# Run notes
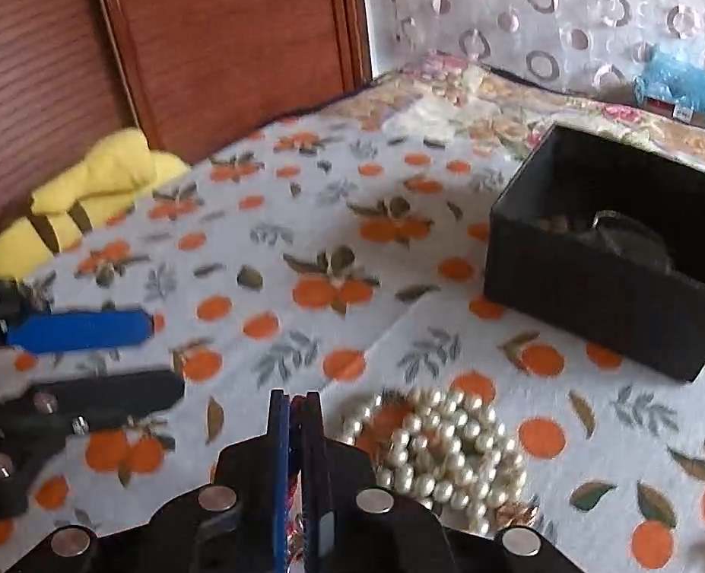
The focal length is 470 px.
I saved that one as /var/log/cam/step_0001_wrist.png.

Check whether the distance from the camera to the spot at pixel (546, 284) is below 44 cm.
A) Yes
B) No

A

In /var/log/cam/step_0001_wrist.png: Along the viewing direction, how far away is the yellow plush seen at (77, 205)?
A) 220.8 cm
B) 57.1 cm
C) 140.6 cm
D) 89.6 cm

B

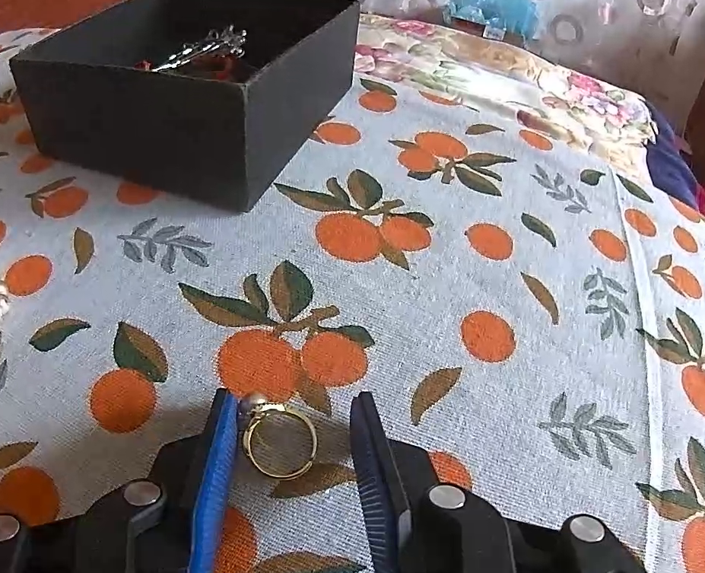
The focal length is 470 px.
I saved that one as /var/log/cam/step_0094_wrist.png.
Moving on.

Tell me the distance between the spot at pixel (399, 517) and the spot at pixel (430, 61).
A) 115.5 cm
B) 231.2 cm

A

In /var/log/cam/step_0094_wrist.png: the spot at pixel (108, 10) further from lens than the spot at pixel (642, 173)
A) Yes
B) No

B

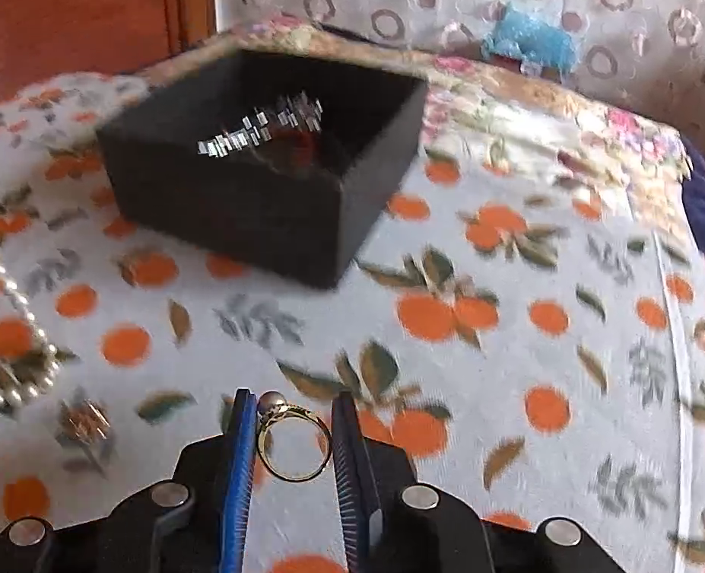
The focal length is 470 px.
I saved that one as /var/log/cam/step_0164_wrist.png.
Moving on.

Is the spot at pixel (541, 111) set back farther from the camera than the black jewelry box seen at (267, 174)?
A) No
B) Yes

B

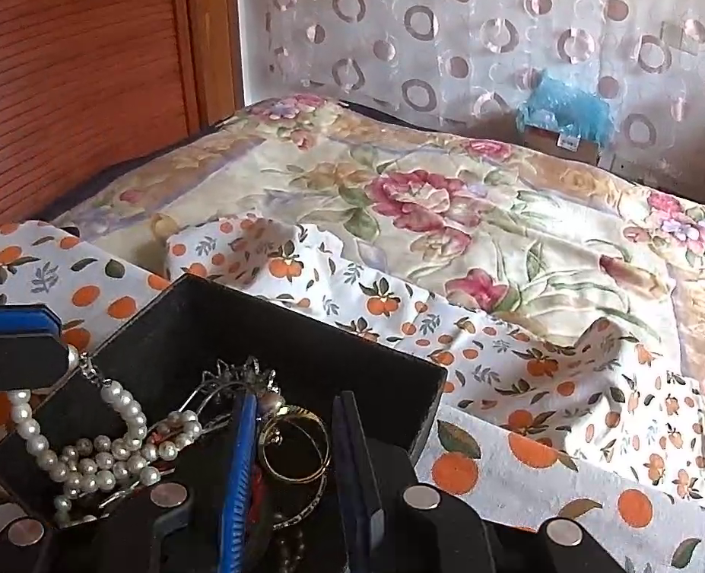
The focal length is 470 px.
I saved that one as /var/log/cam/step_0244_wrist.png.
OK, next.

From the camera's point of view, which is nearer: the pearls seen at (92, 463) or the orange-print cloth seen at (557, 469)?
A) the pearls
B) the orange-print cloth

A

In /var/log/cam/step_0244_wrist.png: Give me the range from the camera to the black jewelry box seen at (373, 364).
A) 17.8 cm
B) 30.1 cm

A

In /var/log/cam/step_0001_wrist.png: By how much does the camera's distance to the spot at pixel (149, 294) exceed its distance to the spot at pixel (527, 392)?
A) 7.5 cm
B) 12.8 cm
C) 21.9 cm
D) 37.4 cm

A

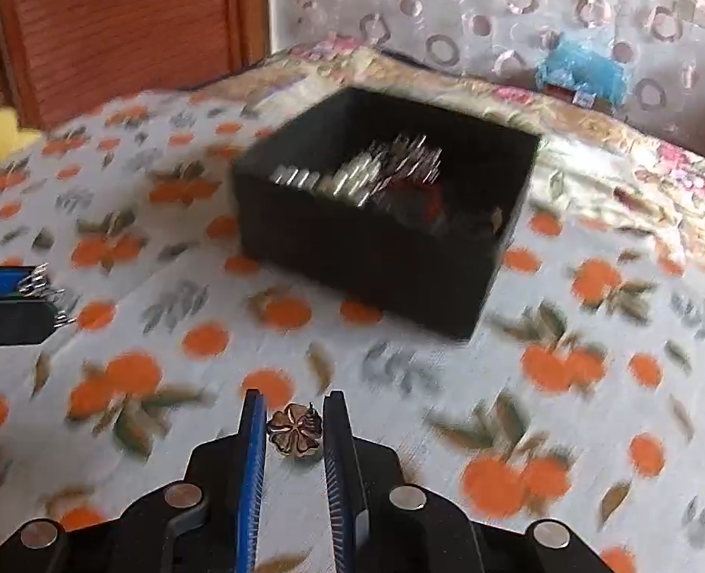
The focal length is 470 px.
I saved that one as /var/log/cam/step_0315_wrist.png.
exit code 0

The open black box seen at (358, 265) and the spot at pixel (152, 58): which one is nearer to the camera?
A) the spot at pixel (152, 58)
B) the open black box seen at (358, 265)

B

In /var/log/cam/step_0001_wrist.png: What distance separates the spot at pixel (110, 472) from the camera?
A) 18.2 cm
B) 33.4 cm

A

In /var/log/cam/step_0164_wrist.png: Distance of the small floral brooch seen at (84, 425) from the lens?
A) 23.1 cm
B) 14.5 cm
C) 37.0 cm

B

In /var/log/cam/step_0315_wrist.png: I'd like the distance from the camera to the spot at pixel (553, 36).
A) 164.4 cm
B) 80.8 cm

A

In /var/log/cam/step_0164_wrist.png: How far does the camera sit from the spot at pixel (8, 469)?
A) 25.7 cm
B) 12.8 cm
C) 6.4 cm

B

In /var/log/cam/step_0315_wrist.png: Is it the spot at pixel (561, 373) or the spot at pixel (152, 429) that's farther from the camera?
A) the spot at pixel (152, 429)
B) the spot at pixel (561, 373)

B

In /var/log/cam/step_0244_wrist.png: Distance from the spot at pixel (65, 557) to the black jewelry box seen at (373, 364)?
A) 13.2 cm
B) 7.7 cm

A

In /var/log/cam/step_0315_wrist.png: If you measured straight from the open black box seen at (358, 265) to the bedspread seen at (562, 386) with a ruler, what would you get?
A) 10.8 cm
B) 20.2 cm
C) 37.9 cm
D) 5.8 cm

A

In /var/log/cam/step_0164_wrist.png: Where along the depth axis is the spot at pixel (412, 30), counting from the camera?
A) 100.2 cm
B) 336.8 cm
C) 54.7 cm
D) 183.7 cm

D

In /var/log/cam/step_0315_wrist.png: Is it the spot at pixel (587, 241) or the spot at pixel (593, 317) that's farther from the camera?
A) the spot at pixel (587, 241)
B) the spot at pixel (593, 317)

A

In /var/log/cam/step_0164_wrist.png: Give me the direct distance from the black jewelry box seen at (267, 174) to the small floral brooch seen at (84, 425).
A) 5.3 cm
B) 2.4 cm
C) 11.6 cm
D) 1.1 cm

C

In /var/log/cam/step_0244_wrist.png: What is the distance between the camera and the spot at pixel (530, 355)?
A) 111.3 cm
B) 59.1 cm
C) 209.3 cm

B

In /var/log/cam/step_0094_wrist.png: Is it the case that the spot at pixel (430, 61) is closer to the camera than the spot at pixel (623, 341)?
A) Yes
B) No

B

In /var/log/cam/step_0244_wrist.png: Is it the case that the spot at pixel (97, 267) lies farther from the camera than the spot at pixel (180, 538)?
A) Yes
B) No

A

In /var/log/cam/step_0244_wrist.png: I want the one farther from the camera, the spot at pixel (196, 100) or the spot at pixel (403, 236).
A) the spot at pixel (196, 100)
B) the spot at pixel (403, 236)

A

